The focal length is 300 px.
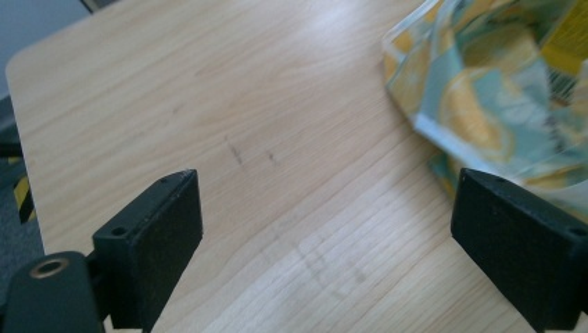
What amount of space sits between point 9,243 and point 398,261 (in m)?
1.093

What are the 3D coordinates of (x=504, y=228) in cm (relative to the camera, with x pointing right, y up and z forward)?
(5.3, -1.6, 7.6)

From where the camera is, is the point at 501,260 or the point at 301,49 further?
the point at 301,49

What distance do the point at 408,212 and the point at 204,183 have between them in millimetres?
141

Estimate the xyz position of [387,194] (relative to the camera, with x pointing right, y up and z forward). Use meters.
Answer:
(0.060, -0.018, 0.194)

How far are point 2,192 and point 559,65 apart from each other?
1296mm

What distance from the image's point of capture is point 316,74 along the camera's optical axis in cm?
25.2

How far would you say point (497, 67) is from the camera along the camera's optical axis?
20.5 cm

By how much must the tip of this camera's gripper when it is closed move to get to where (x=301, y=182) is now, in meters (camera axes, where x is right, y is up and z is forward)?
(-0.004, -0.003, 0.094)

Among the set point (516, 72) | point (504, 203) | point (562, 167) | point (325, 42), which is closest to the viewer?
point (504, 203)

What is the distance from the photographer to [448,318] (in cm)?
15.7

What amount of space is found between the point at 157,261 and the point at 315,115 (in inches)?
7.05

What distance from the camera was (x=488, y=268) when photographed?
0.082 metres

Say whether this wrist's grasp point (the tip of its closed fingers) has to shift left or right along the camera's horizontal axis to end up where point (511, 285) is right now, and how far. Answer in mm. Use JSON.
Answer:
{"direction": "right", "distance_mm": 45}

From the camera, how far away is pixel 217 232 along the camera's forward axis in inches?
7.89

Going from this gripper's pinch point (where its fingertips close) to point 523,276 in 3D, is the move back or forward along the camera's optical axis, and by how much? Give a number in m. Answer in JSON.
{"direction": "back", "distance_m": 0.042}

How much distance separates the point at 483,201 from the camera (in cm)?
8.2

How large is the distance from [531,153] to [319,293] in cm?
14.9

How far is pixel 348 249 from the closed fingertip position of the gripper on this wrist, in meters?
0.084

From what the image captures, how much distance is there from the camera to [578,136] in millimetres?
175

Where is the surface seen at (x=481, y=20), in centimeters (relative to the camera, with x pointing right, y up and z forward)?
(12.2, 9.5, 19.4)

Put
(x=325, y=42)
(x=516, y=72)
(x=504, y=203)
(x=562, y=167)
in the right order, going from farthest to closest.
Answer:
(x=325, y=42)
(x=516, y=72)
(x=562, y=167)
(x=504, y=203)

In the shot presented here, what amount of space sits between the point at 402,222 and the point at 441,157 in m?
0.050

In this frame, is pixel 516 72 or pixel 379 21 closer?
pixel 516 72

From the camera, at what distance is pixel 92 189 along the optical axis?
23.3 centimetres

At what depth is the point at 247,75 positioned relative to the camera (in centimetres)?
26.4

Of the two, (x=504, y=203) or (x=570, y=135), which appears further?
(x=570, y=135)
